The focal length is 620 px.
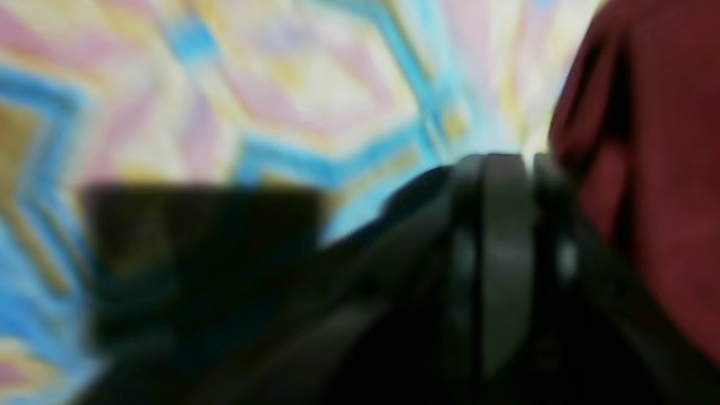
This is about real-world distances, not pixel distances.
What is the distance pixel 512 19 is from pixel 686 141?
44mm

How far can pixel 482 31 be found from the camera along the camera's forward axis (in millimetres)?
127

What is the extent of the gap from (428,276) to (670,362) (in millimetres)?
37

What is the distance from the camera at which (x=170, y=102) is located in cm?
12.6

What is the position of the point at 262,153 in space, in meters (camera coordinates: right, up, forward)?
(-0.017, 0.009, 0.126)

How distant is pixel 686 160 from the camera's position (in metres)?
0.114

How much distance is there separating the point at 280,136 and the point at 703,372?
0.290 ft

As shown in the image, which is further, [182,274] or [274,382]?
[182,274]

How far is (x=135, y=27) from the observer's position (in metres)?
0.126

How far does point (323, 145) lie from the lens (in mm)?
126

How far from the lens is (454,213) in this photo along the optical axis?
0.321 feet

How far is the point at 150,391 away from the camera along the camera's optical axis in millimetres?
125

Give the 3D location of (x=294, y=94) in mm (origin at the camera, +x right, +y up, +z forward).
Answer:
(-11, 21, 126)

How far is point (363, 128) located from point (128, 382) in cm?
6.4

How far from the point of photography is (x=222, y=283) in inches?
4.93

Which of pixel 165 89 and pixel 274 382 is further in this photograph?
pixel 165 89

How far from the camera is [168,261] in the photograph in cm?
12.5

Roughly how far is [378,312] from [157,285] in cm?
6.0

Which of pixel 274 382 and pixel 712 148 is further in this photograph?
pixel 712 148

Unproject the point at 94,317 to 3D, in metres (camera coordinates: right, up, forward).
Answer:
(-0.047, -0.021, 0.125)
